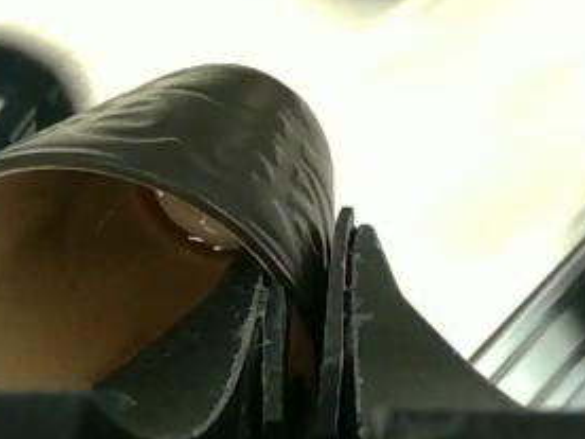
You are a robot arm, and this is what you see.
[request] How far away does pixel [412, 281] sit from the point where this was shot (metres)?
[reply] 0.449 metres
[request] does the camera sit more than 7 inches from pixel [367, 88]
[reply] Yes
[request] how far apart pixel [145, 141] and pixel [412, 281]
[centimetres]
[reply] 33.9 centimetres
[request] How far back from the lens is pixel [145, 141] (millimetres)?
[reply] 124 millimetres
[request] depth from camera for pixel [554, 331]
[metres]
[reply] 0.484 metres
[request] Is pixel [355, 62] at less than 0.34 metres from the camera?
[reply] No
